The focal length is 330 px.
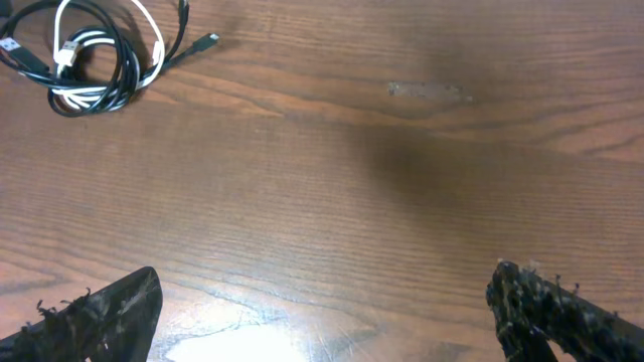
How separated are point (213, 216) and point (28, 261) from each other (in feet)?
0.57

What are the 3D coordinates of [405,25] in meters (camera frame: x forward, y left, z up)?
(0.332, -0.088, 0.157)

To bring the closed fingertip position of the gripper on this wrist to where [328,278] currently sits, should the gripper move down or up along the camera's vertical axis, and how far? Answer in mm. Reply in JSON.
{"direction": "down", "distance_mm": 50}

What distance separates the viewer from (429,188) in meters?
0.30

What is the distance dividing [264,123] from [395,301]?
20.0 centimetres

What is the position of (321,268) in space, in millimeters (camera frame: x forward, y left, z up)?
(284, -2, -78)

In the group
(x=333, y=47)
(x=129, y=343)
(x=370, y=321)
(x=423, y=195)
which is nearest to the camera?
(x=129, y=343)

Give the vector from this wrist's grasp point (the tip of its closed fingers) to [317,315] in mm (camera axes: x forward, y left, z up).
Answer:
(182, 1, -80)

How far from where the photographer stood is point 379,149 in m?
0.30

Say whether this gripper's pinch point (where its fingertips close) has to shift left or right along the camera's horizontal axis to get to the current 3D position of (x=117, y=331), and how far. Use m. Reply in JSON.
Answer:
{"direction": "left", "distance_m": 0.049}

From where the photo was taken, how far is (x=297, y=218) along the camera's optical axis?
29.4cm

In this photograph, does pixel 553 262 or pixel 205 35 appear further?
pixel 205 35

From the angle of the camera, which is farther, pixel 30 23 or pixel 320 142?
pixel 30 23

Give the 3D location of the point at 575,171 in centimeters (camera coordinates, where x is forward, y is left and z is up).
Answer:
(29.6, -23.4, 0.8)

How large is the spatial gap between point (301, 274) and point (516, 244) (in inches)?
7.48

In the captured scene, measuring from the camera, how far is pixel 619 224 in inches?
11.20

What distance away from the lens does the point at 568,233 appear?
0.28 meters

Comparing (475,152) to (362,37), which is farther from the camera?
(362,37)

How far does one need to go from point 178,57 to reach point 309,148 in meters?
0.16

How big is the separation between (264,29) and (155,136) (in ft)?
0.50

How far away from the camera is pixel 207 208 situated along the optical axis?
299mm

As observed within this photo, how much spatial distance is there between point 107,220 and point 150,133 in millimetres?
90

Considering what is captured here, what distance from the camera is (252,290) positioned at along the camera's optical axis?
0.28m

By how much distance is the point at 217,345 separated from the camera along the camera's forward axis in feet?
0.90

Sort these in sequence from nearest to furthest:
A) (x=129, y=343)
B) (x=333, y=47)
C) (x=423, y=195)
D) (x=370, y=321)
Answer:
1. (x=129, y=343)
2. (x=370, y=321)
3. (x=423, y=195)
4. (x=333, y=47)

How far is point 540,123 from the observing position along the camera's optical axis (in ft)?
1.00

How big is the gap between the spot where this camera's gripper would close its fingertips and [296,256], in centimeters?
19.6
